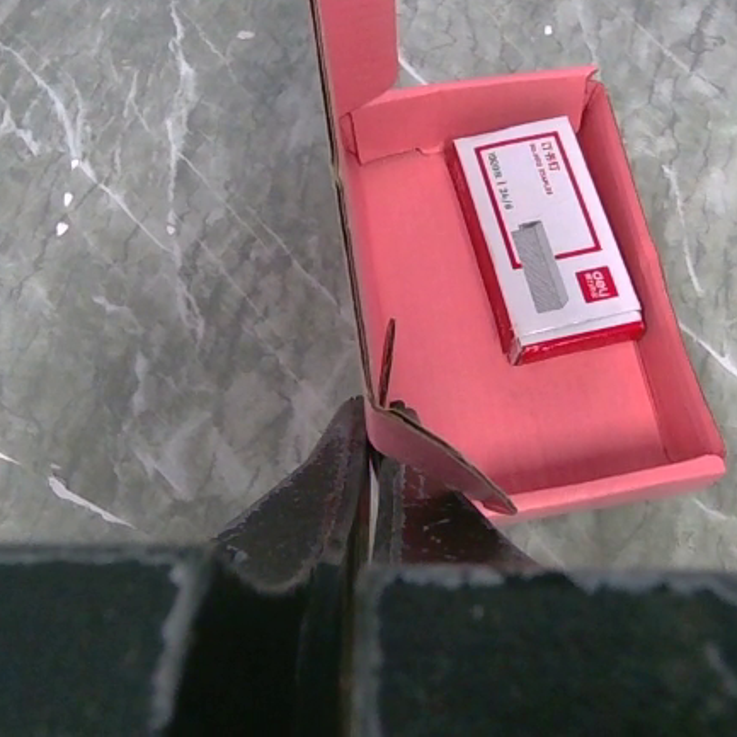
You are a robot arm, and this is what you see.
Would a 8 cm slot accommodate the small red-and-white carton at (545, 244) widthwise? Yep.
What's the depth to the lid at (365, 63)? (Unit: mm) Roughly 196 mm.
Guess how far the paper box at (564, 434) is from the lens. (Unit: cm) Roughly 20.9 cm.
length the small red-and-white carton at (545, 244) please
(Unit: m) Roughly 0.072 m.
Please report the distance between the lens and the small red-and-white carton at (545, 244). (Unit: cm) Roughly 21.2 cm.
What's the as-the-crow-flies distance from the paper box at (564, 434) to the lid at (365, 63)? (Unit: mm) Roughly 116 mm.
